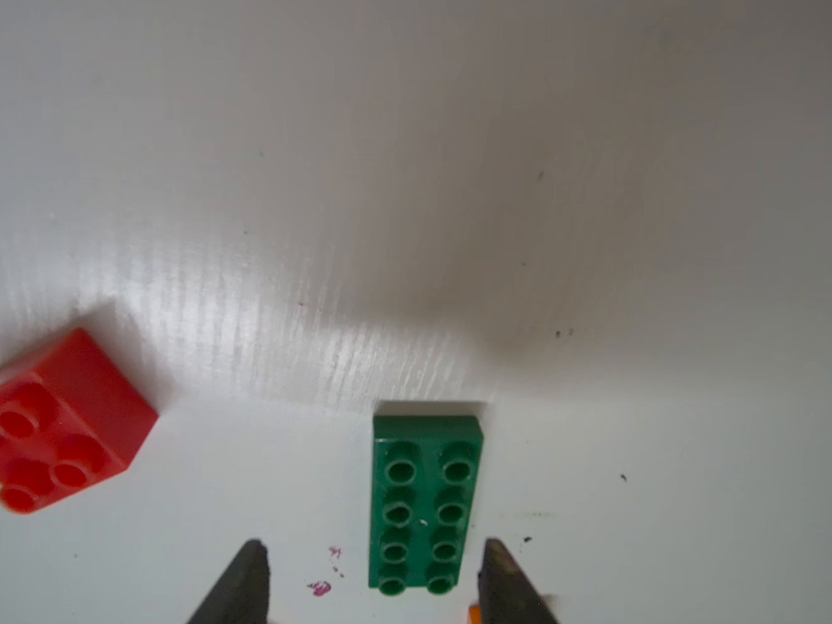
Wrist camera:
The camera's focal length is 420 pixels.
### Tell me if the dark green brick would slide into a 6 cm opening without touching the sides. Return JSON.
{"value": true}

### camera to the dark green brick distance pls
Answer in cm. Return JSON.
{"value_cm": 12.9}

